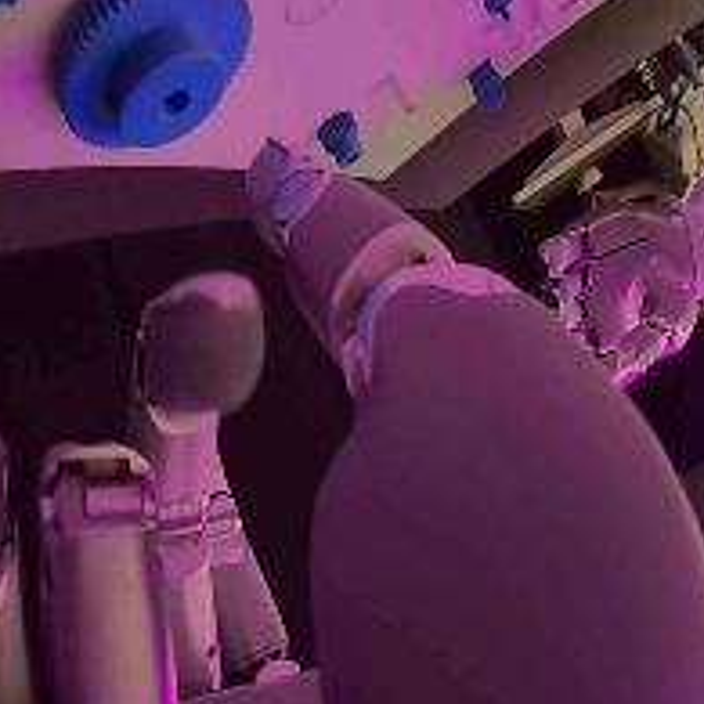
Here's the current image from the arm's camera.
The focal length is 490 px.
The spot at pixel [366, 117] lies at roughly 28.2 centimetres from the camera.
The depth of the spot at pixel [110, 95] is 11.8 centimetres.
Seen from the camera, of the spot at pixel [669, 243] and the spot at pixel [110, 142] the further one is the spot at pixel [669, 243].
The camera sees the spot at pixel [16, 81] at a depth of 10.8 centimetres.
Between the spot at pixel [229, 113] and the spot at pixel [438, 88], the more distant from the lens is the spot at pixel [438, 88].
